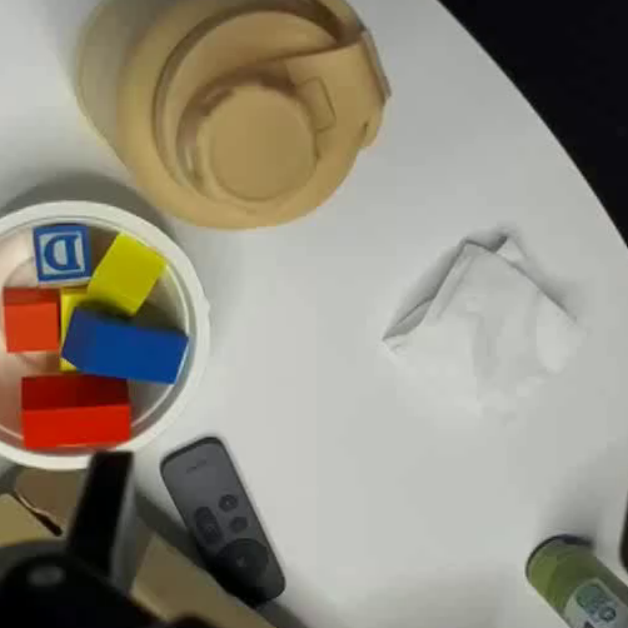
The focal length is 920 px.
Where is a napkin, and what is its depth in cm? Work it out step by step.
Pixel: (487, 324)
Endpoints: (421, 374), (542, 281)
Size in pixels = √((542 - 421)² + (374 - 281)²) = 153 px
Real size ≈ 10.0 cm
Distance from the camera = focal length · real size / size in pixels = 920 · 10.0 / 153 = 60.1 cm
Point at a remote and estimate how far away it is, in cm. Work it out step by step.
Pixel: (222, 514)
Endpoints: (193, 539), (256, 510)
Size in pixels = √((256 - 193)² + (539 - 510)²) = 69 px
Real size ≈ 4.8 cm
Distance from the camera = focal length · real size / size in pixels = 920 · 4.8 / 69 = 64.0 cm
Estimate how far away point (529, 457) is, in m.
0.680
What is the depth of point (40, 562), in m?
0.116
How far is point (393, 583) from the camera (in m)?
0.700
